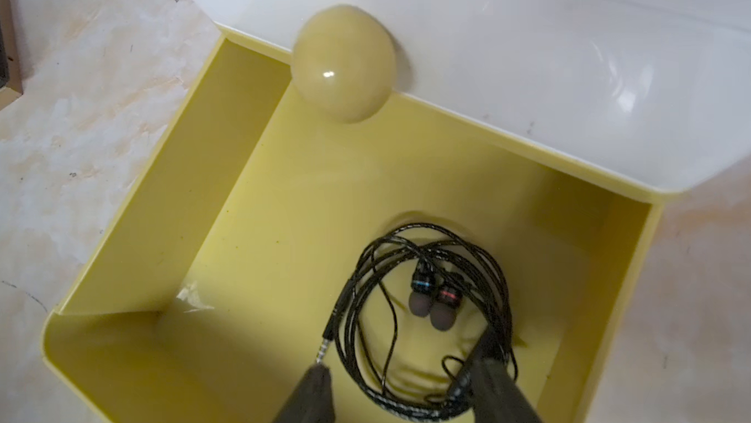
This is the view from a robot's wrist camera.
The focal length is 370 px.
The wired earphones near (432, 309) lies ahead of the gripper tips, along the gripper axis, by 6.3 centimeters.
To be in line with the wired earphones near (432, 309), the fingertips should slide 1.4 centimeters to the right.
